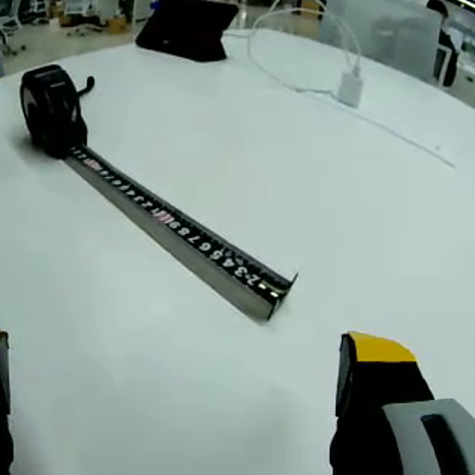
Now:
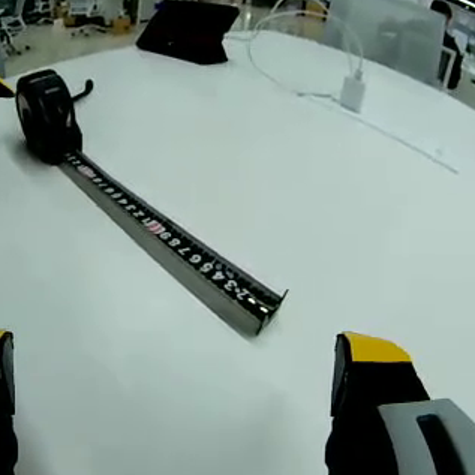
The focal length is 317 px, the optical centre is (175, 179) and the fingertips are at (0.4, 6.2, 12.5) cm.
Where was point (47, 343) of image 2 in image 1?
[45, 340]
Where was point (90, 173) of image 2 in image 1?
[96, 166]
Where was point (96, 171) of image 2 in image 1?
[102, 164]
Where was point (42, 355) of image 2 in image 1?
[42, 354]
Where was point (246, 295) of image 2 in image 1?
[256, 281]
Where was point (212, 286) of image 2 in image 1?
[223, 273]
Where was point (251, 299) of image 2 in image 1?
[261, 284]
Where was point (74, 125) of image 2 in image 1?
[79, 119]
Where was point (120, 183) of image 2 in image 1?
[127, 175]
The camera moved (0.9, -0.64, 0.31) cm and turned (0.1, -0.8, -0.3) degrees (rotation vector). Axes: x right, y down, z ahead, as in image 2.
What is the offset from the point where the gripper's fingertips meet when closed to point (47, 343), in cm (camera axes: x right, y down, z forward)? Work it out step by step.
Match in image 1: (45, 340)
Lens distortion: too large to triangulate
Depth ≈ 15.4 cm
Right of the camera ≈ -7.3 cm
Down from the camera ≈ 9.4 cm
From the fingertips = (right, down, depth) - fingertips = (-7.3, 9.4, 15.4) - (0.4, 6.2, 12.5) = (-7.7, 3.2, 2.9) cm
Between the fingers? no
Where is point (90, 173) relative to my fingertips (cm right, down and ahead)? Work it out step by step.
Match in image 1: (96, 166)
Lens distortion: small
With the camera's turn undone = (96, 166) rotated by (-0.1, 0.8, 0.3) degrees = (101, 166)
Shift in x = 101 - 90 = 11 px
Pixels from centre = 101 - 175 = -74 px
Depth = (focal length × move right - pixels from centre × move ahead) / shift = (317 × 0.9 - (-74) × 0.31) / 11 = (285.3 - (-22.94)) / 11 = 308.24 / 11 = 28.0 cm
Right of the camera = (x - centre x) × depth / focal length = (90 - 175) × 28.0 / 317 = -7.5 cm
Down from the camera = (y - centre y) × depth / focal length = (173 - 179) × 28.0 / 317 = -0.5 cm
From the fingertips = (right, down, depth) - fingertips = (-7.5, -0.5, 28.0) - (0.4, 6.2, 12.5) = (-7.9, -6.7, 15.5) cm
Between the fingers? no
